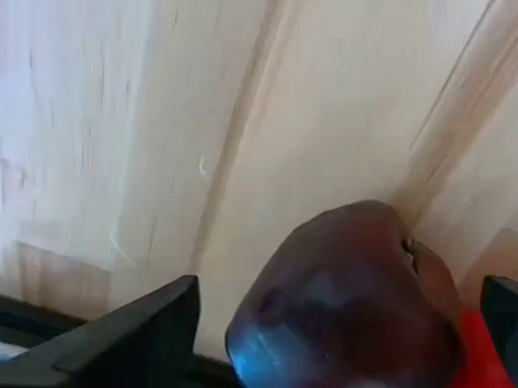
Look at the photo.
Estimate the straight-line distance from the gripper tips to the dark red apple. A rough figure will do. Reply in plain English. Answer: Looks like 1 cm.
